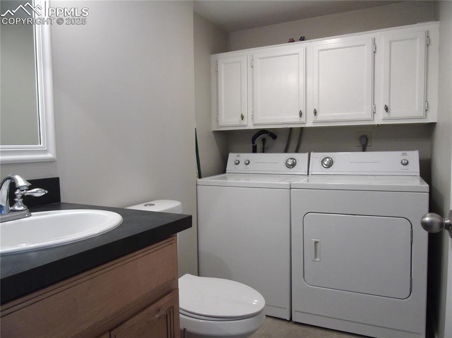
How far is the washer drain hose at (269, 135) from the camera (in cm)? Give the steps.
Endpoints: (251, 152), (276, 135)
Actual size: about 25.8 cm
Size in pixels = sqrt((276 - 251)^2 + (152 - 135)^2) = 30 px
Focal length: about 330 px
Depth = focal length * actual size / size in pixels = 330 * 25.8 / 30 = 283.8 cm
